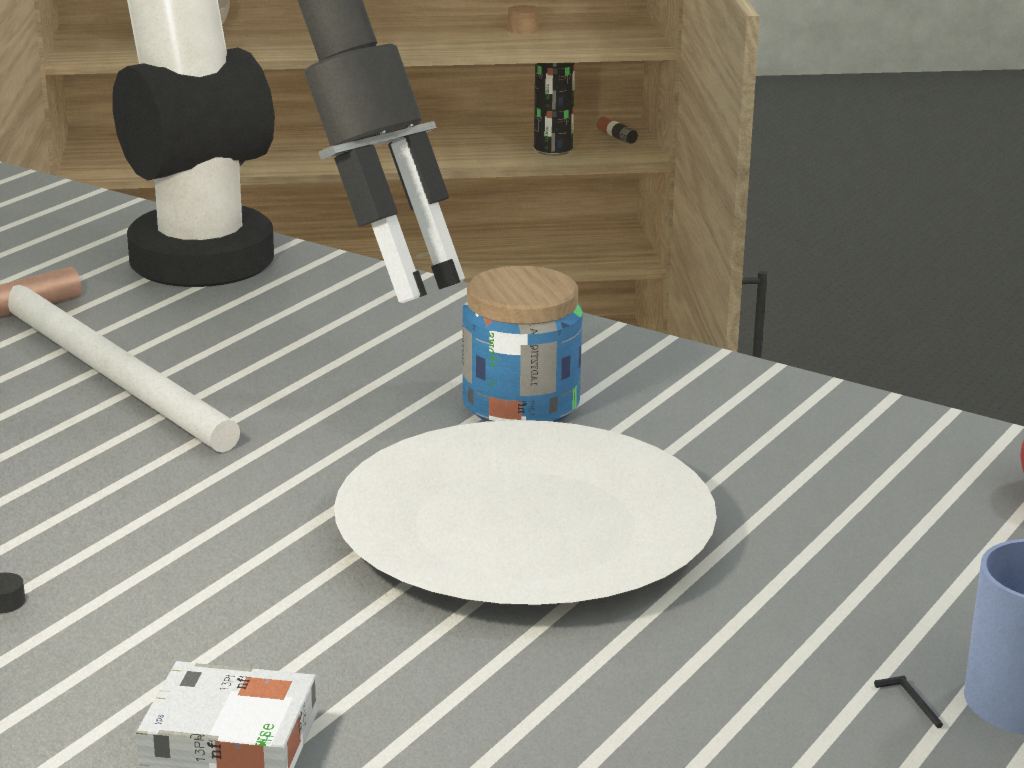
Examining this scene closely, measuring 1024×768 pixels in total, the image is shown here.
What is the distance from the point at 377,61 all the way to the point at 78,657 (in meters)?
0.490

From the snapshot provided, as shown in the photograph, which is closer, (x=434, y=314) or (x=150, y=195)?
(x=434, y=314)

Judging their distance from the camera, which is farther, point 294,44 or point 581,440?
point 294,44

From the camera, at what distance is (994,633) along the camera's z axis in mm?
1089

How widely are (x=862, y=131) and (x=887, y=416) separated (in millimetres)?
2907

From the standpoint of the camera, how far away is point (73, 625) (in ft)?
3.913

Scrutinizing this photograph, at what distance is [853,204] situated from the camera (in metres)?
3.849

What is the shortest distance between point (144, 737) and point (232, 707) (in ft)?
0.166

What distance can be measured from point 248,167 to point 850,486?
4.527ft

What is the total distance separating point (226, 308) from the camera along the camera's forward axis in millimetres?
1646

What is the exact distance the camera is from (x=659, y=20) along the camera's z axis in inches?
103.65

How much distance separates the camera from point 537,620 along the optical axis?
1204 mm

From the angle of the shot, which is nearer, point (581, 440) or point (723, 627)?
point (723, 627)

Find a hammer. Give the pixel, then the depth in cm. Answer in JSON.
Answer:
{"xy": [110, 356], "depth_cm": 149.7}

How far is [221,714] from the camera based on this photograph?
106.4cm

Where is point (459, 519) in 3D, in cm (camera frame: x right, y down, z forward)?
(-3.5, 9.1, 131.1)

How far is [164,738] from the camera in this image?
3.439ft

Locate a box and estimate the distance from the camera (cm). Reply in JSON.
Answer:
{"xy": [227, 718], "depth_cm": 106.1}

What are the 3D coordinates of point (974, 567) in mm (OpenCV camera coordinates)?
(301, 119, 1269)
